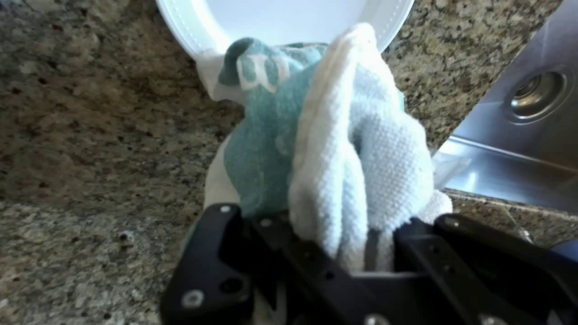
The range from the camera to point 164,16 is 237 mm.
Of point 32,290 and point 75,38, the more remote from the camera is point 32,290.
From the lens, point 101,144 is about 312 mm away.
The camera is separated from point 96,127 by 300 mm.
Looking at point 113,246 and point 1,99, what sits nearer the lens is point 1,99.
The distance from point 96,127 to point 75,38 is 81 mm.
